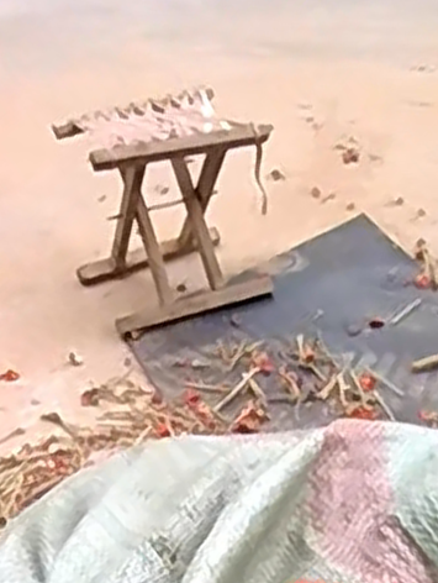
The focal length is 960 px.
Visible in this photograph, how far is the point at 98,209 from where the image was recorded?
6.267ft

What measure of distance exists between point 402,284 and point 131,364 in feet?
1.62

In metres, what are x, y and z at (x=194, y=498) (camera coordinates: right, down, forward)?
(-0.015, 0.124, 0.569)

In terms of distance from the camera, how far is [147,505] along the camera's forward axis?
590 mm

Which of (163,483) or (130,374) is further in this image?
(130,374)

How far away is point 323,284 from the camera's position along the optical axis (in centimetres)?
168.1

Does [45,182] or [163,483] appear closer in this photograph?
[163,483]

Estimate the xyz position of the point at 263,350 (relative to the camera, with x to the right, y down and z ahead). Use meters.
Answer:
(0.070, 0.093, 1.514)

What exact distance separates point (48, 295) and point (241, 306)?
35.9 centimetres

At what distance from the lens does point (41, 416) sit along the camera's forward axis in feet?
4.63

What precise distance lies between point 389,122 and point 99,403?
1129 millimetres

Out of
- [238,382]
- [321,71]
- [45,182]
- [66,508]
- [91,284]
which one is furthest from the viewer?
[321,71]

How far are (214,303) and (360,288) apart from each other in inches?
10.07

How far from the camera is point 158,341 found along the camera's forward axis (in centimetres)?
156.0

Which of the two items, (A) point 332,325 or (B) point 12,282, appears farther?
(B) point 12,282

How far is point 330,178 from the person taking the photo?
203.3 cm

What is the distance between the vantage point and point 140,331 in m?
1.59

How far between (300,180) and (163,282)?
0.52m

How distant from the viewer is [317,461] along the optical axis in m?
0.56

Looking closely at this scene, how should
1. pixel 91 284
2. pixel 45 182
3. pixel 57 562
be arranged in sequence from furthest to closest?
pixel 45 182 > pixel 91 284 > pixel 57 562

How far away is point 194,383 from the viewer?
4.793 ft

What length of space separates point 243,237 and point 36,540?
1.26 meters

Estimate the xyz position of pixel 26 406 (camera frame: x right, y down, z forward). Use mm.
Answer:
(-292, 175, 1434)
